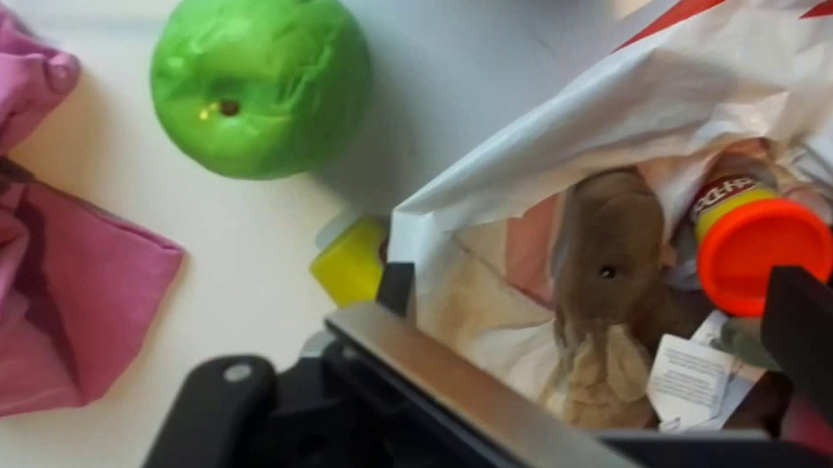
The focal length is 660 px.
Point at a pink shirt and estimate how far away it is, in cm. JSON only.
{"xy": [10, 255], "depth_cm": 30.9}
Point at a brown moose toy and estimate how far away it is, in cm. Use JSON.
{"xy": [609, 255], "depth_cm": 26.8}
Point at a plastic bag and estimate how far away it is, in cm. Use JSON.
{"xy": [797, 66], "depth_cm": 24.7}
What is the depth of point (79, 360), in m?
0.361
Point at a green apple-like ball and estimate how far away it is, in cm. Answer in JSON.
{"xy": [260, 75], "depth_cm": 22.1}
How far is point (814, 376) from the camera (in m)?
0.141
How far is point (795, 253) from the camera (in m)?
0.251
